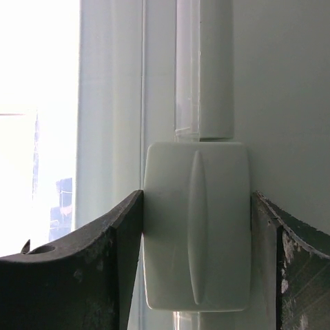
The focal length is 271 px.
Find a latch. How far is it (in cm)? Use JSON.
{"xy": [196, 237], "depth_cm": 13.8}
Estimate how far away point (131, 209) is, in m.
0.116
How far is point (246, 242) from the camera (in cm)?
14.0
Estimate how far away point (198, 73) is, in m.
0.155
